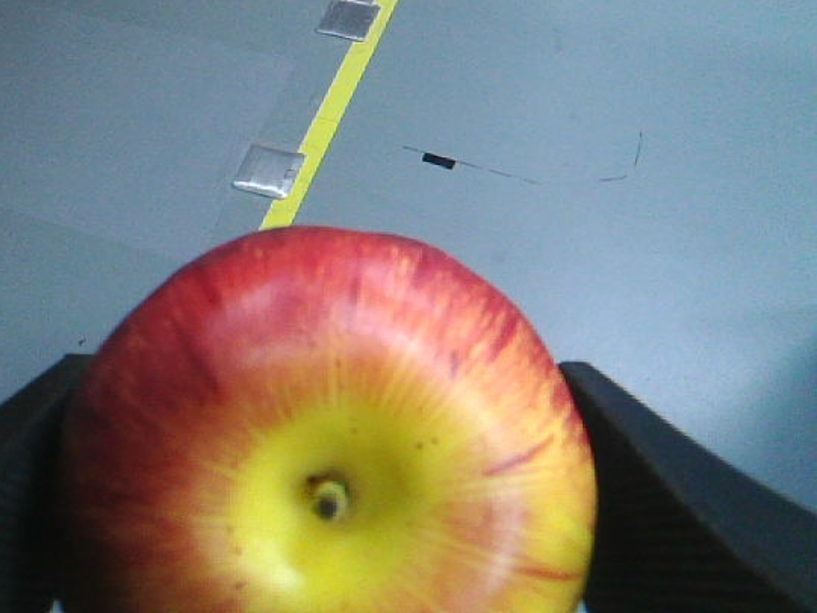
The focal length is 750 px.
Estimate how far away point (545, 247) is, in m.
1.306
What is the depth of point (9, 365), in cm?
131.2
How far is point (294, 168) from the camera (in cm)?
146.3
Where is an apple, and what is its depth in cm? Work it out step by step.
Position in the image: (327, 424)
Edge pixels: (64, 420), (580, 420)
Apparent size = 580 - 64 = 516 px
Real size ≈ 6.8 cm
Depth = focal length * real size / apparent size = 750 * 6.8 / 516 = 9.9 cm
